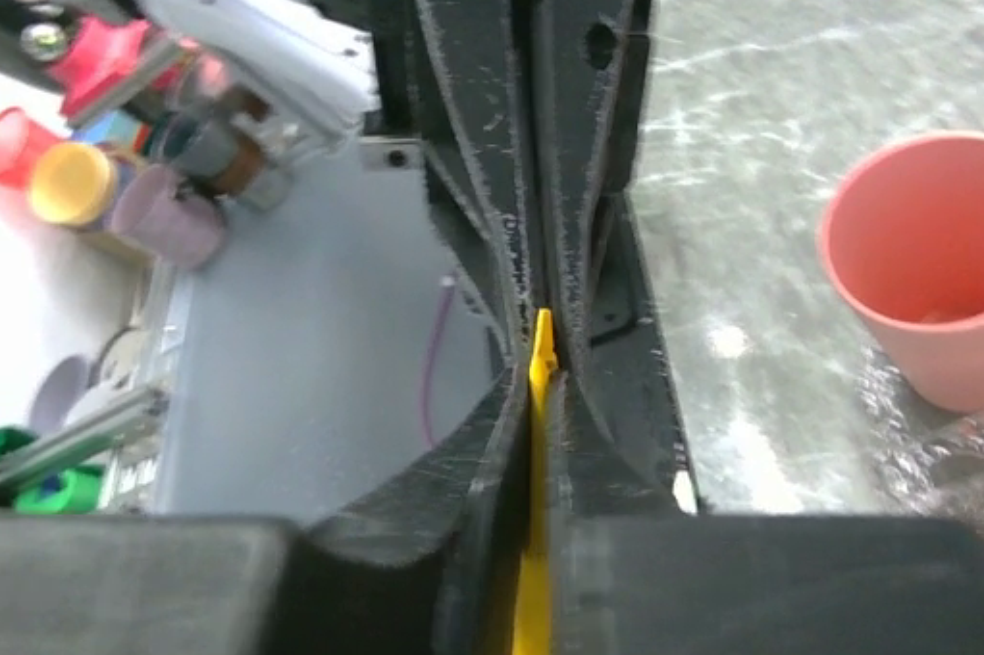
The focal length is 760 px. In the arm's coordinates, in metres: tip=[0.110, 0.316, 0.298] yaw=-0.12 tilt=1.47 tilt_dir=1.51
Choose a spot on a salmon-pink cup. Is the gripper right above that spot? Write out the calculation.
Salmon-pink cup: at (944, 239)
Going straight down, the gripper lands at: (865, 622)
Error right in the picture ≈ 0.081 m
Error up in the picture ≈ 0.145 m
Picture right, in the arm's axes = (cos(yaw), sin(yaw)) = (cos(-0.12), sin(-0.12)) = (0.993, -0.120)
Picture up, in the arm's axes = (-sin(yaw), cos(yaw)) = (0.120, 0.993)
Move = error right × picture right + error up × picture up = 0.081 × (0.993, -0.120) + 0.145 × (0.120, 0.993) = (0.098, 0.134) m
Target = tip + move = (0.110, 0.316) + (0.098, 0.134) = (0.208, 0.450) m
Distance to move = √(0.098² + 0.134²) = 0.166 m
Lined up (within 0.02 m)? 0.166 ≥ 0.02, so no
